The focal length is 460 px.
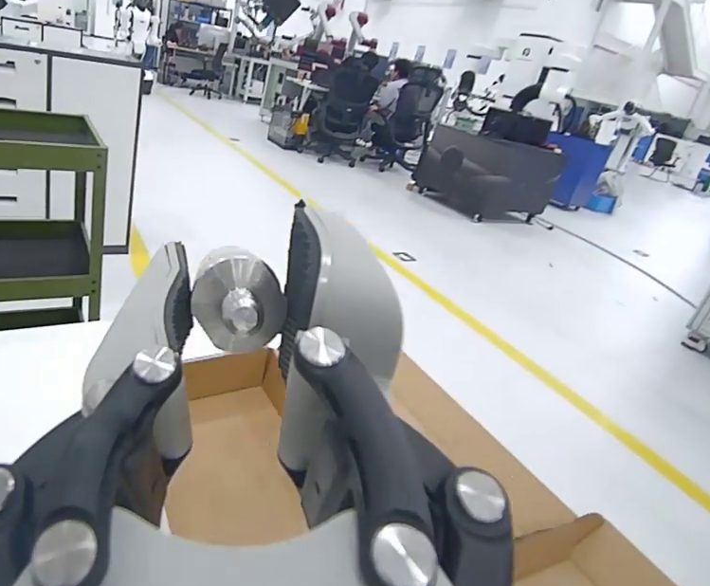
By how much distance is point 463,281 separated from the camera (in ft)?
8.04

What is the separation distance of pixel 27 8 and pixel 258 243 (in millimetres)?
3532

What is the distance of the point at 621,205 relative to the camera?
4.63 m

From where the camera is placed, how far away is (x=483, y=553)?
71mm

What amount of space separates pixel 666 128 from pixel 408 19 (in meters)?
3.26

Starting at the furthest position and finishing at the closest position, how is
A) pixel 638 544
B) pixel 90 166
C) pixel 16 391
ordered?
pixel 638 544 > pixel 90 166 > pixel 16 391

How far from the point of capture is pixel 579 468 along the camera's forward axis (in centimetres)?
150.9

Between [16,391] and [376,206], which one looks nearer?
[16,391]

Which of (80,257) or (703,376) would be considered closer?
(80,257)

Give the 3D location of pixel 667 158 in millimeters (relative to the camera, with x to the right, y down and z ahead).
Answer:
(3330, -1444, 5285)

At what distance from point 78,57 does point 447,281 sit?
6.336 feet

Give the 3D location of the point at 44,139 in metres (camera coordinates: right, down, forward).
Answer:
(-0.724, -0.354, 0.901)

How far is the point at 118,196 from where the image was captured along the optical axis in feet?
5.92

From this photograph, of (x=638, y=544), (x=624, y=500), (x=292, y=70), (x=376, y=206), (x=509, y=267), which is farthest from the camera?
(x=292, y=70)

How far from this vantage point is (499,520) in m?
0.07

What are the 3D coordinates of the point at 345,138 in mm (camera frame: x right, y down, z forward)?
(-94, -1387, 4019)

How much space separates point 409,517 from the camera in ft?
0.23

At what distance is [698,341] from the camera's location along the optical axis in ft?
7.91

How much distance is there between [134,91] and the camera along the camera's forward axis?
158.2cm

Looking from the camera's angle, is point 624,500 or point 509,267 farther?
point 509,267

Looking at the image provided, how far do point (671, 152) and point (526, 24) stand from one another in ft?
6.77

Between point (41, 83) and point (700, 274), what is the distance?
402.7cm

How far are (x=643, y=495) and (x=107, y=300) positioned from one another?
1847 mm
